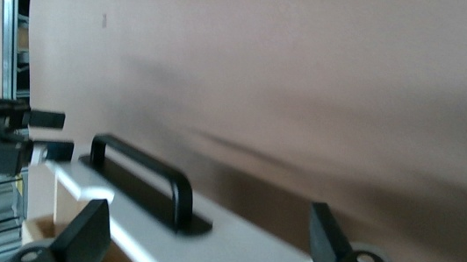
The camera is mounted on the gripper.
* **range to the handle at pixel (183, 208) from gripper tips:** 93mm.
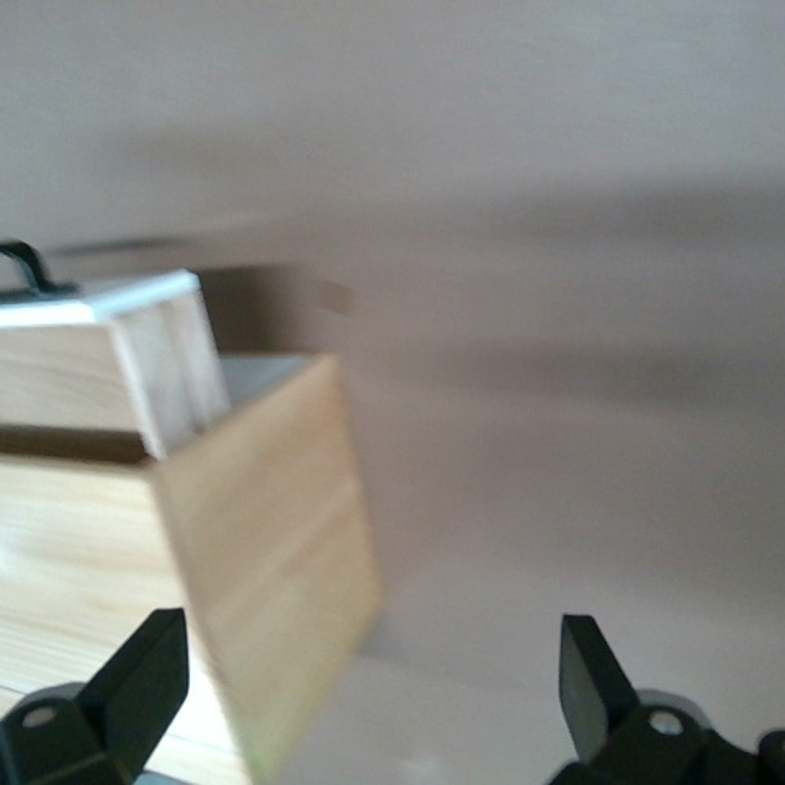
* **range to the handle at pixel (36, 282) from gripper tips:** 323mm.
